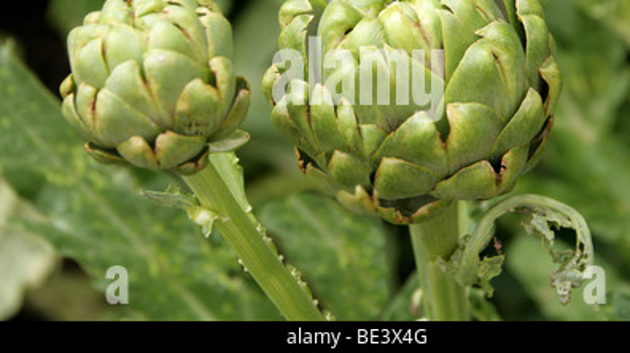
Width-wise, the green leaf at pixel <536, 226> comes in at 53 millimetres.
